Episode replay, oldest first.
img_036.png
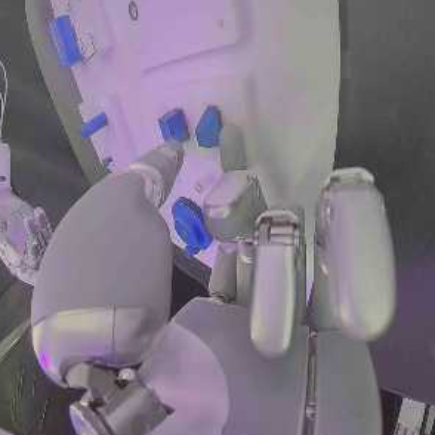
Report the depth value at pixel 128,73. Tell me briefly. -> 0.170 m, roughly.
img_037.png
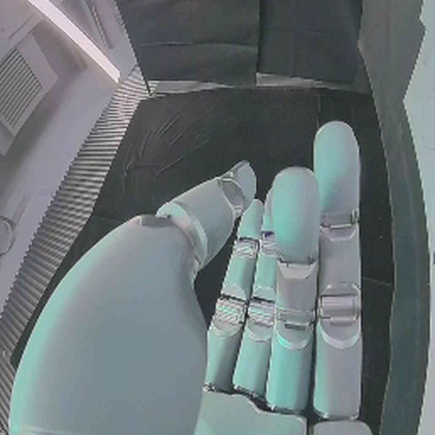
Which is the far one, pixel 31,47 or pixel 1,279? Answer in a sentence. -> That's pixel 31,47.
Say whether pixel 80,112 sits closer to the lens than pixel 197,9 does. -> No.
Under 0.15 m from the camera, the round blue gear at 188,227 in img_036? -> No.
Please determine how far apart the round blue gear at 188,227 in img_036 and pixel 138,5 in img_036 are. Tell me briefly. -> Straight line: 0.177 m.
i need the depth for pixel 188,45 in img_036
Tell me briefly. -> 0.111 m from the camera.
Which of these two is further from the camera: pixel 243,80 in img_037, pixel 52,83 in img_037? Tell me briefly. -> Looks like pixel 52,83 in img_037.
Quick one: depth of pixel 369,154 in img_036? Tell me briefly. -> Depth: 0.092 m.
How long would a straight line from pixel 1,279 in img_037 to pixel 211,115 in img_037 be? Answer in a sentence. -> It's about 1.571 m.
